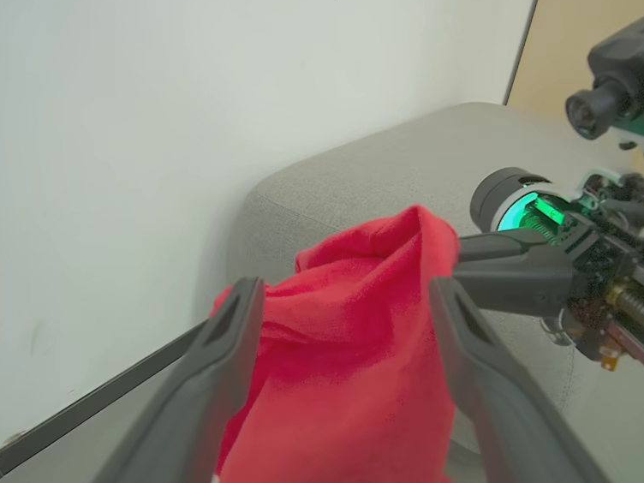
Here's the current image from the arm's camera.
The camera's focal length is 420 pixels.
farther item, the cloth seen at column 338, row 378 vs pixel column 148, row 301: Pixel column 148, row 301
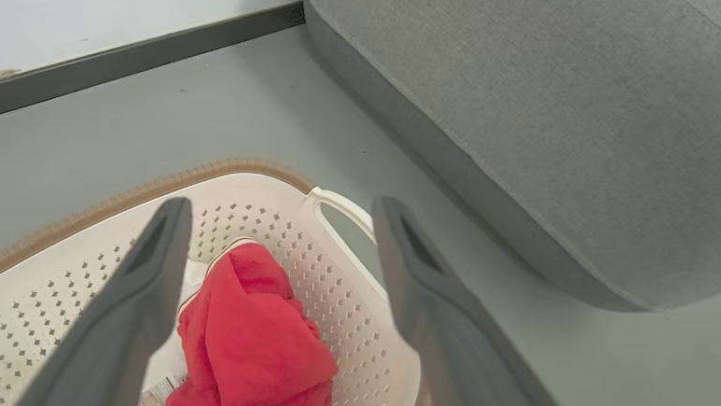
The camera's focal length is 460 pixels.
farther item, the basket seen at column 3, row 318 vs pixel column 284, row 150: Pixel column 284, row 150
